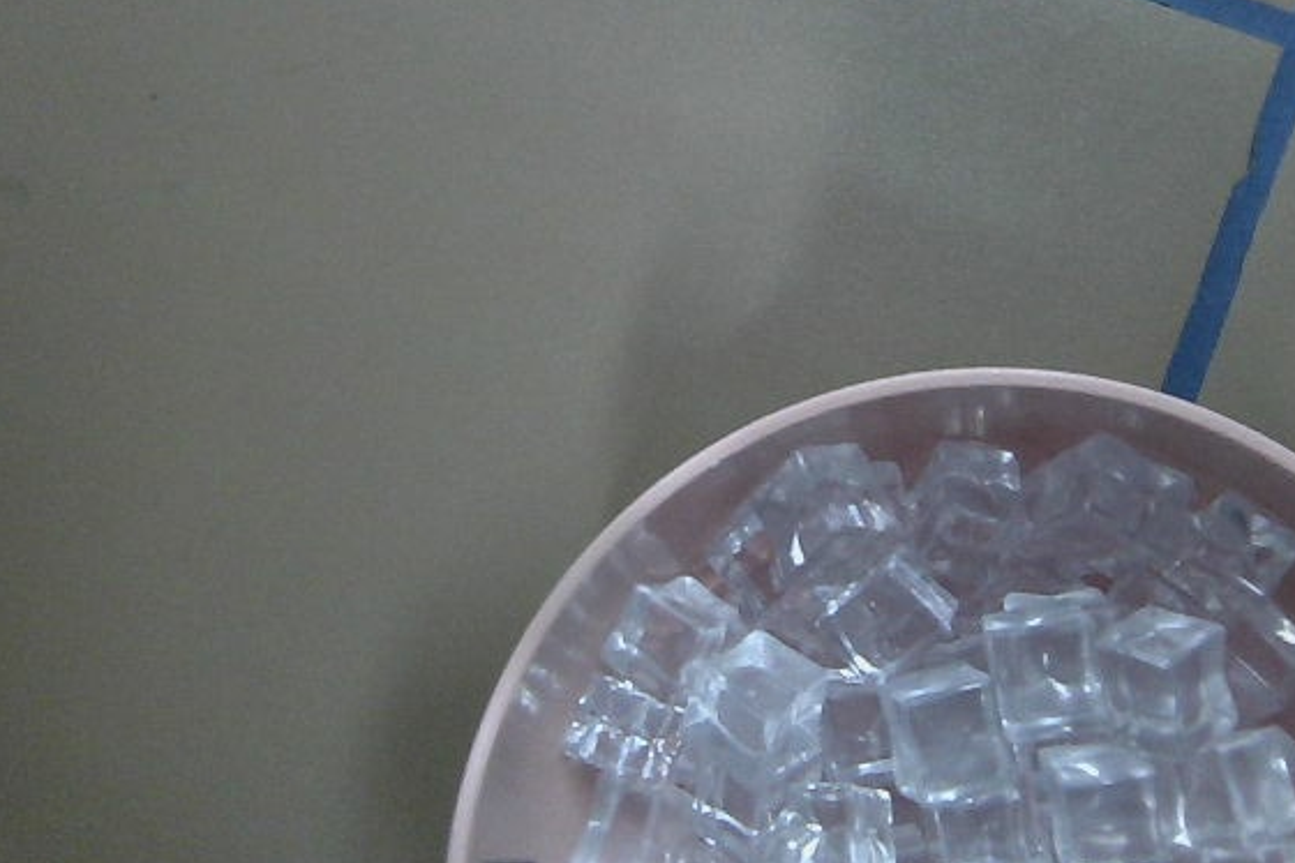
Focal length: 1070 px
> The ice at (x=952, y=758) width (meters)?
Around 0.023 m.
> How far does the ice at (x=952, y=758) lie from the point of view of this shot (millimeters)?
Around 225 mm.
